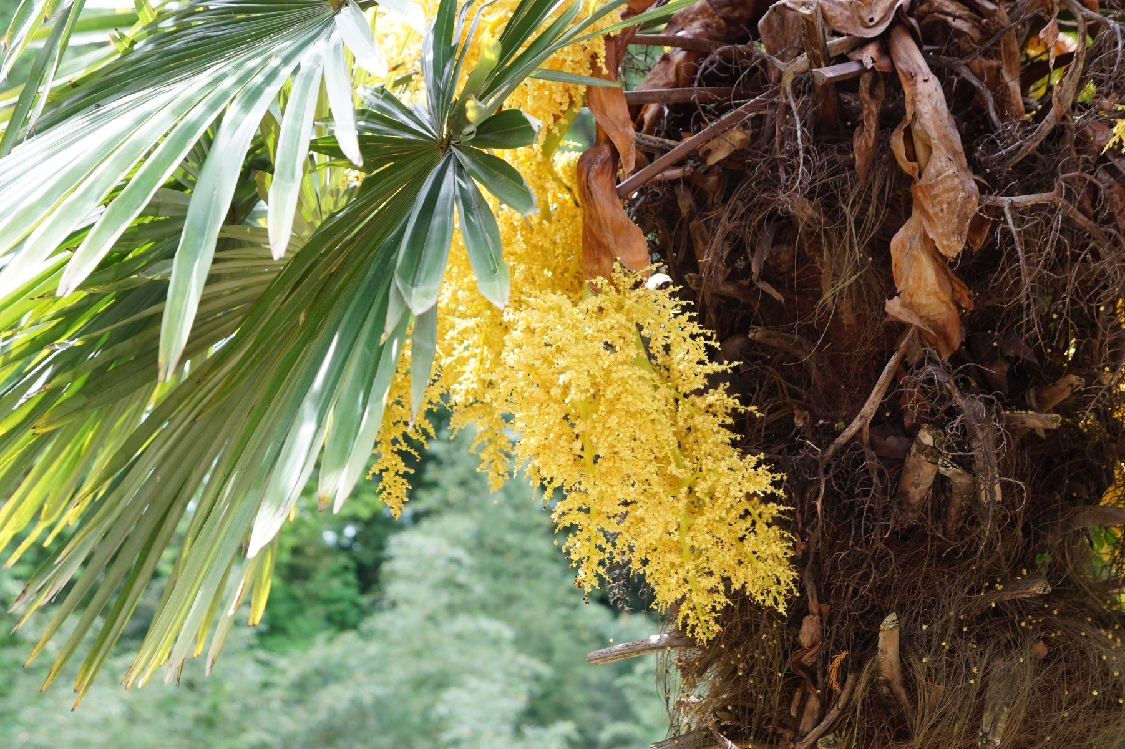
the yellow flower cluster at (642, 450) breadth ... 141 millimetres.
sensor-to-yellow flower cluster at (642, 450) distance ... 759 millimetres.
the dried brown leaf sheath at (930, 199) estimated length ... 225 millimetres.
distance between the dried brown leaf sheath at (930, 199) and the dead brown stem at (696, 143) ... 171 millimetres.
